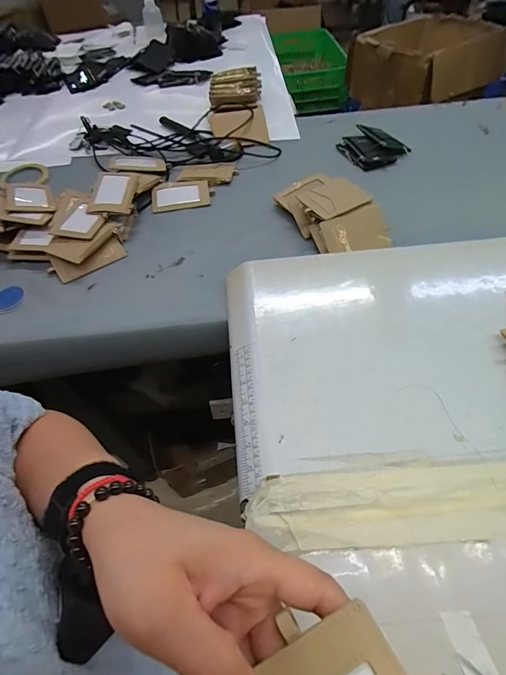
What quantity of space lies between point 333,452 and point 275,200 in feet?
1.56

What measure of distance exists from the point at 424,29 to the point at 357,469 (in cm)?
188.8

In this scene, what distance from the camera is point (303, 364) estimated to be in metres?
0.43

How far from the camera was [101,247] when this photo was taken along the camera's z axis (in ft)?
1.96

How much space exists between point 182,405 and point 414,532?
57.0 centimetres

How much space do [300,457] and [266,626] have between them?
0.21m

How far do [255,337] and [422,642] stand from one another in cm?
32.3

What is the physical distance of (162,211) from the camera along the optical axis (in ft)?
2.27

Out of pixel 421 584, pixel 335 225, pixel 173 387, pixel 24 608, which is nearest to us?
pixel 24 608

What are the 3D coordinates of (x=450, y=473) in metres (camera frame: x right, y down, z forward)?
(0.195, 0.134, 0.360)

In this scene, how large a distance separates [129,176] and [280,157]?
0.33 meters

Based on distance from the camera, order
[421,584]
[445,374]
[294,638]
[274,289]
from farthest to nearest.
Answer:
[274,289] > [445,374] > [421,584] > [294,638]

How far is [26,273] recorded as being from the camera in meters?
0.59

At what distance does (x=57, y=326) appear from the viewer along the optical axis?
52.4cm

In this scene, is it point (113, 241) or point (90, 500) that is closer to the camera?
point (90, 500)

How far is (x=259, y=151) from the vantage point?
79.5 cm

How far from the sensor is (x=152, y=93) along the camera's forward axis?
40.94 inches

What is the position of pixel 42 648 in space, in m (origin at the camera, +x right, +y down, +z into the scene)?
(-0.108, 0.159, 0.187)

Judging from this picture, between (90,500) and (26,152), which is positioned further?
(26,152)

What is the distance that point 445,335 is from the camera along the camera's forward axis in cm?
44.8

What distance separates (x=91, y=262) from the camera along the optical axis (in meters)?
0.59

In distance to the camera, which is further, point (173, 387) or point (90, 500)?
point (173, 387)

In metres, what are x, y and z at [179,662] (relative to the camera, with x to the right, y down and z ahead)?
(-0.029, 0.129, 0.145)
